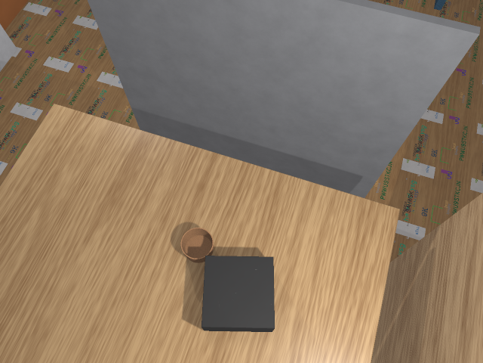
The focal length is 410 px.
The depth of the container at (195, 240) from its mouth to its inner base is 0.040 m.
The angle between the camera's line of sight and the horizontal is 65 degrees.
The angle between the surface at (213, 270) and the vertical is 90 degrees.
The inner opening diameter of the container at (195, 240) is 0.065 m.
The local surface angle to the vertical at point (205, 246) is 90 degrees.
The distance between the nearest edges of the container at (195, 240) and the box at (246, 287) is 0.006 m.
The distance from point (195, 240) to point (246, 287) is 0.176 m.
